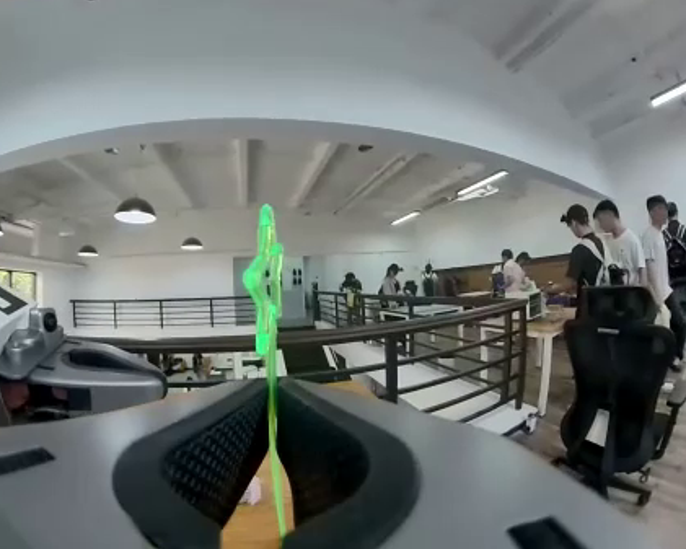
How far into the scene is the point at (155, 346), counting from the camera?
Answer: 0.923 m.
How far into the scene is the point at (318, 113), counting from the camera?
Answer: 1.214 m.
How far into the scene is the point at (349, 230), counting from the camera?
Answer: 6.844 m.
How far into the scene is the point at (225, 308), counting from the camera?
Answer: 6.024 m.
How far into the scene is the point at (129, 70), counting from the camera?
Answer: 0.810 m.
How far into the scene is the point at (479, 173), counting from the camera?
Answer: 4.678 m.
